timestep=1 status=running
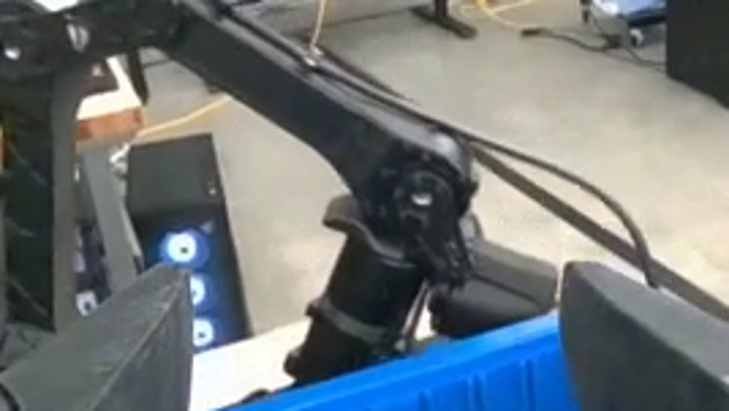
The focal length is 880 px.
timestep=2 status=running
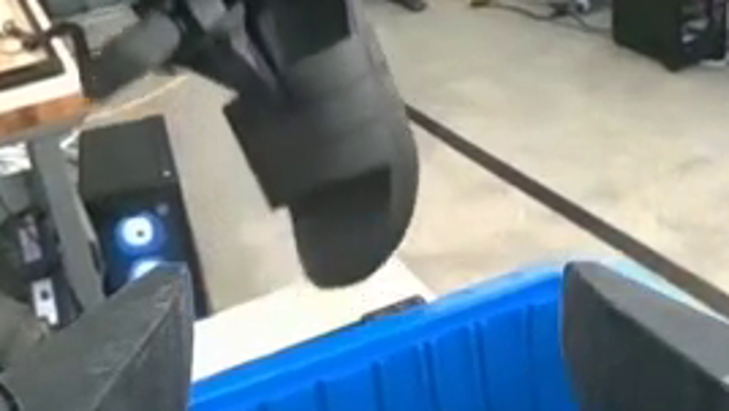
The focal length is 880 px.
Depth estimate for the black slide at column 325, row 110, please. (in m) Approx. 0.533 m
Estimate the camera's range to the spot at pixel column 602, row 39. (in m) Approx. 3.833 m
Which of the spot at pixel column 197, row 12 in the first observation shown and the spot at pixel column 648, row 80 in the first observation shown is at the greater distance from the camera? The spot at pixel column 648, row 80 in the first observation shown
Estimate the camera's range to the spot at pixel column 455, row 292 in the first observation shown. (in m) Approx. 0.546 m
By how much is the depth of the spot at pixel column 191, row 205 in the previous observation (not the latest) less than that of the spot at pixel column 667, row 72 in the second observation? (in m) 1.372 m
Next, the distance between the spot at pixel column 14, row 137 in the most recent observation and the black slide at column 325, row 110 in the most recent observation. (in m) Approx. 1.173 m
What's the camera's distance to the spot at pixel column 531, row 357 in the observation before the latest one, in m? Approx. 0.504 m
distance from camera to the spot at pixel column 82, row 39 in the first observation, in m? Approx. 0.516 m
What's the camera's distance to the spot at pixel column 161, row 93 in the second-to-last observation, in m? Approx. 4.347 m
